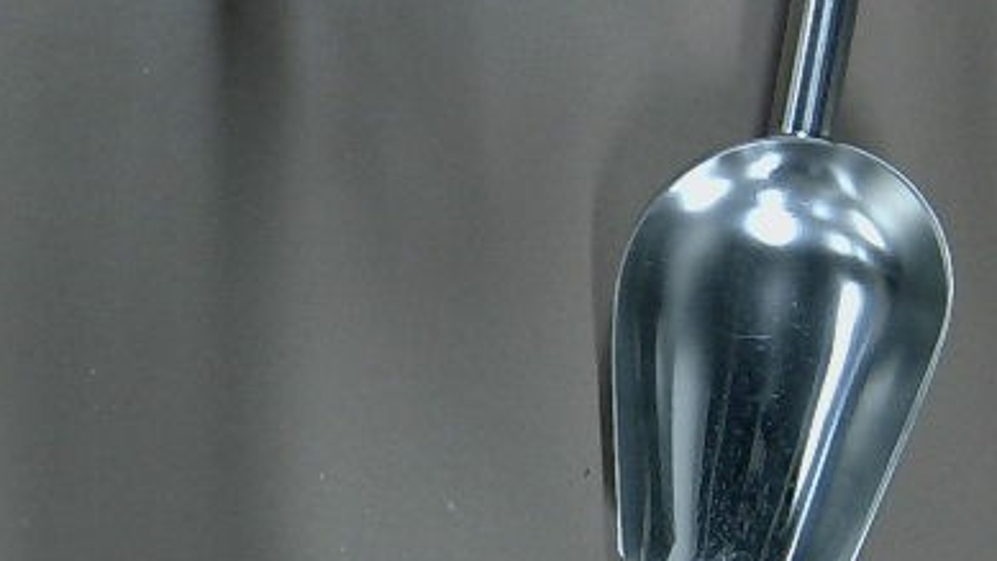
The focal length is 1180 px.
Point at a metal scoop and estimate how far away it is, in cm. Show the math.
Pixel: (785, 283)
Opposite edges: (691, 171), (948, 265)
Size in pixels = sqrt((948 - 691)^2 + (265 - 171)^2) = 274 px
Physical size ≈ 7.7 cm
Depth = focal length * physical size / size in pixels = 1180 * 7.7 / 274 = 33.2 cm
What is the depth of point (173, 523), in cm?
38.7
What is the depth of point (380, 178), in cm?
38.9
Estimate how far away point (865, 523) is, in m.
0.354
